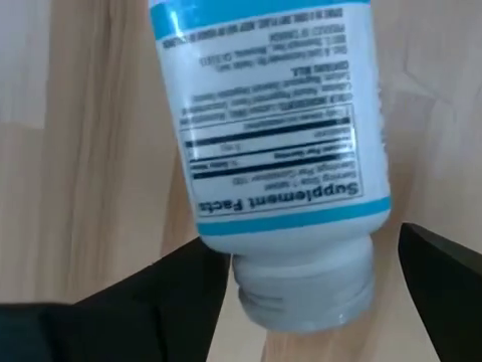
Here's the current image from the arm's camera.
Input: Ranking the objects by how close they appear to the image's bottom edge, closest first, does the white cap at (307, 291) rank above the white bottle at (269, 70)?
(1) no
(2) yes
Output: (2)
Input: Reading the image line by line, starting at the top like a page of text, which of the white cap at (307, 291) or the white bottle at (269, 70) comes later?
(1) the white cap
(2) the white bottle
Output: (1)
